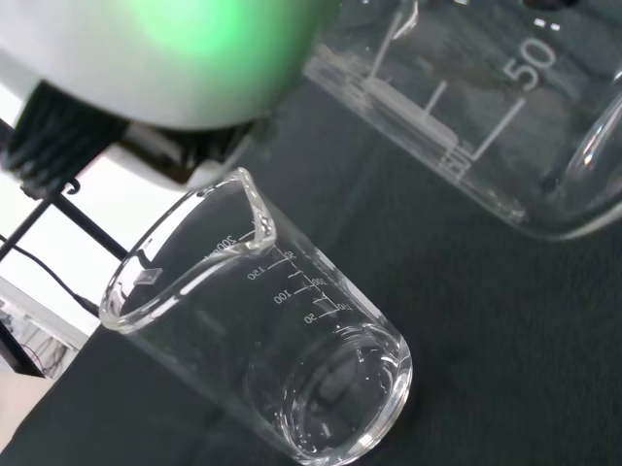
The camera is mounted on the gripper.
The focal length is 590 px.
Between the surface at [277, 429] and the surface at [407, 307], what's closest to the camera?
The surface at [277, 429]
Given 5in, is the surface at [410, 171] nearer the camera than that? (yes/no)
No
I'd like the distance from the camera to the surface at [320, 232].
Around 13.8in
Depth to the surface at [511, 250], please.
Around 9.3in
